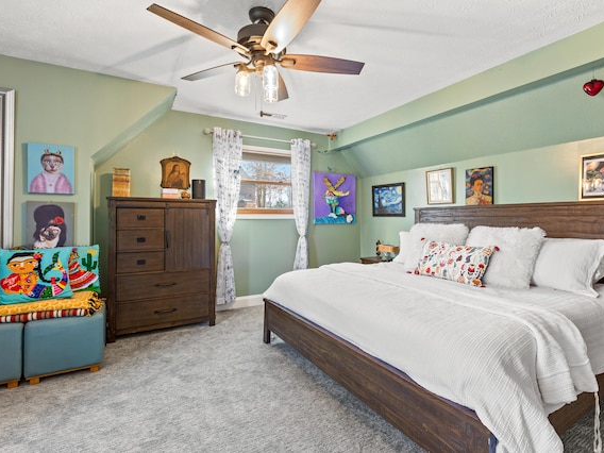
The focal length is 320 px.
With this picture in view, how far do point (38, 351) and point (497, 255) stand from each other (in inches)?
138

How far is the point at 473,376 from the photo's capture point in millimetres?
1317

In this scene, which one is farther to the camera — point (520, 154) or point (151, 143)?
point (151, 143)

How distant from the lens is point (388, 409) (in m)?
1.72

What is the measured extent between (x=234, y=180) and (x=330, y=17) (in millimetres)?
2487

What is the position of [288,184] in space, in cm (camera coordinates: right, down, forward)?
(-20, -63, 484)

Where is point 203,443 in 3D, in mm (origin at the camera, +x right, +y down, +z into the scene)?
(-528, 1168, 1734)

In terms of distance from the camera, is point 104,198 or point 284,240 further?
point 284,240

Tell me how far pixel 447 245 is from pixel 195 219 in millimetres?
2569

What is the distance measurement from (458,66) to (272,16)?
1.72 m

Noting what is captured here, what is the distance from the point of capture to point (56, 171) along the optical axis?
2.86 m

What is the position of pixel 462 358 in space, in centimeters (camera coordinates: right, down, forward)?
(69, 57, 138)

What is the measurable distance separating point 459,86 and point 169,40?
2.58 metres

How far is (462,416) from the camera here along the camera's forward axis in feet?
4.46

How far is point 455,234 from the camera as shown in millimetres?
3191

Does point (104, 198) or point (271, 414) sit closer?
point (271, 414)

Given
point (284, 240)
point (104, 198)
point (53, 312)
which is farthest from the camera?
point (284, 240)

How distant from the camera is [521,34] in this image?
2.29 meters

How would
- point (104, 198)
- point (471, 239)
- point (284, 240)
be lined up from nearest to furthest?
point (471, 239) < point (104, 198) < point (284, 240)

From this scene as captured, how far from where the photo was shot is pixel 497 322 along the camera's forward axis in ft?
5.10

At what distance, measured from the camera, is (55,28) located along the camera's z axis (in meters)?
2.28

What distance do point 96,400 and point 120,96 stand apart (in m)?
2.61

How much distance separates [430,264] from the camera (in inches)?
111
